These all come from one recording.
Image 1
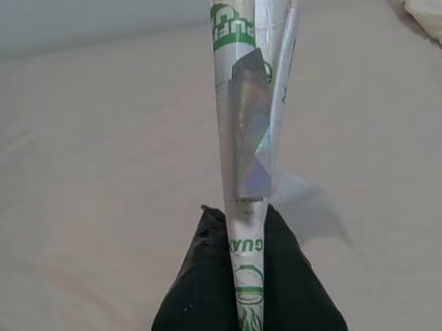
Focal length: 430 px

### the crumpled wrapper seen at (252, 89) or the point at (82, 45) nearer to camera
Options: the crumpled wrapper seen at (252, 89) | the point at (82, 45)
the crumpled wrapper seen at (252, 89)

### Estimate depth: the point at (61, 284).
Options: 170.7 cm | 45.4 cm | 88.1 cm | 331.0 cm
45.4 cm

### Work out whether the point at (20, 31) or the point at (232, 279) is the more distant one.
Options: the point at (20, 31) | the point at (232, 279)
the point at (20, 31)

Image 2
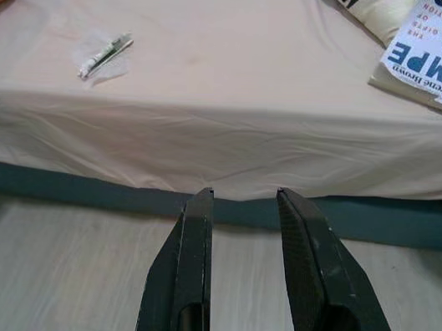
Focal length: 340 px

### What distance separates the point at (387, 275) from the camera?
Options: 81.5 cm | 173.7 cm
81.5 cm

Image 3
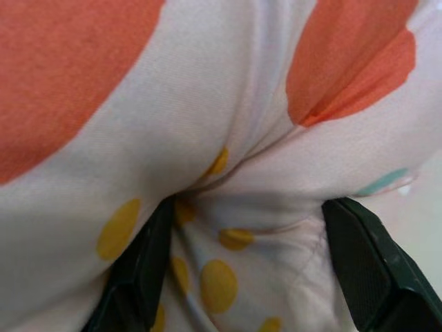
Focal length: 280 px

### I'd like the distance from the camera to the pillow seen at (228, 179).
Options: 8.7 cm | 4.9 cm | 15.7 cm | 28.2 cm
8.7 cm

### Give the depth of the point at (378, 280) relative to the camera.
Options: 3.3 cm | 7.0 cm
7.0 cm

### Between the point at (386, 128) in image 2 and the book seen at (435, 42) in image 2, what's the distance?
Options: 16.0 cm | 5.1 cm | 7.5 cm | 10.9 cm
16.0 cm

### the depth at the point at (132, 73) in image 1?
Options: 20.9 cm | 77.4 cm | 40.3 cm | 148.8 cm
77.4 cm

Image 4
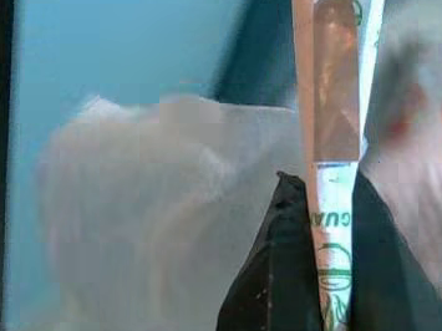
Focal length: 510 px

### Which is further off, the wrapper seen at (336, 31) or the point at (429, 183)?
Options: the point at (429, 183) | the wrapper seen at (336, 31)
the point at (429, 183)

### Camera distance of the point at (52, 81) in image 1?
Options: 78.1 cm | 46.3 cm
78.1 cm

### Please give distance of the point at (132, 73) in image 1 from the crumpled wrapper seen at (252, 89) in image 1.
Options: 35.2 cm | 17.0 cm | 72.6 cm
72.6 cm

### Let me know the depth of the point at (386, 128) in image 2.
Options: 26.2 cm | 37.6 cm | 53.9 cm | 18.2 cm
53.9 cm

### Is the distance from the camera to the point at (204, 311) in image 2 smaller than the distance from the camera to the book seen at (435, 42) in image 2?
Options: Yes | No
Yes

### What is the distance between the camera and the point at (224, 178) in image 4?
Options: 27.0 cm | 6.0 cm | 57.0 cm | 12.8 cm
12.8 cm

